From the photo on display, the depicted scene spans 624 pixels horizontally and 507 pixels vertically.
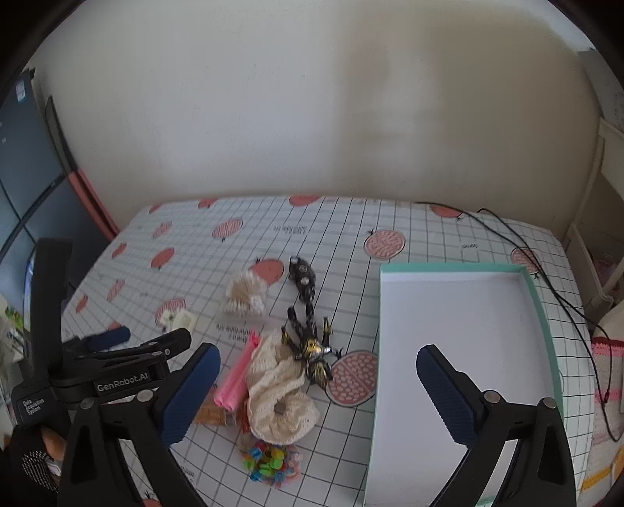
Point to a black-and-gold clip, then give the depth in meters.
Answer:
(313, 349), 0.250 meters

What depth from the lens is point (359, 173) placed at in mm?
492

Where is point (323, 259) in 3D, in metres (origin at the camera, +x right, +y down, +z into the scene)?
(0.011, -0.023, 0.375)

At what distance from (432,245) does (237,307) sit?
0.310 meters

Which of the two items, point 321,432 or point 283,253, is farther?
point 283,253

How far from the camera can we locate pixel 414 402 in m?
0.213

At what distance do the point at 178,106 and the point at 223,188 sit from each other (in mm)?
304

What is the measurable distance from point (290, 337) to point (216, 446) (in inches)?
6.84

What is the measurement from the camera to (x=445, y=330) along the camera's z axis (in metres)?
0.256

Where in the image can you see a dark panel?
(34, 183)

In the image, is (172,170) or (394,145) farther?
(172,170)

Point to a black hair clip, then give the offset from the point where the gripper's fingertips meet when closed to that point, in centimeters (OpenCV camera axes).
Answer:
[303, 277], offset (-1.8, -3.4, 19.0)

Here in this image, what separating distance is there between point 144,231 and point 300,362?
67.8 centimetres

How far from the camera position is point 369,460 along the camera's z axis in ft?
0.555

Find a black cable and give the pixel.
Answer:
(547,281)

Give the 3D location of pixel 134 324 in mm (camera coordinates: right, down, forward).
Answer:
(-355, 97, 363)

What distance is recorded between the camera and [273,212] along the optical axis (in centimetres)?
49.2

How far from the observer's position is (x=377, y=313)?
0.298 meters

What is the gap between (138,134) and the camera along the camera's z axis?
57.1cm

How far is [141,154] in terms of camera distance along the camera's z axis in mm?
644

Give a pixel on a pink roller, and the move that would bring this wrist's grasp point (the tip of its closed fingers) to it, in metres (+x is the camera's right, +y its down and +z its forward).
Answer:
[238, 374], offset (-0.083, 0.068, 0.097)

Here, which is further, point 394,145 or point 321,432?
point 394,145

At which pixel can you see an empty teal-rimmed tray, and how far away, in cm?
(460, 351), 23.6 cm
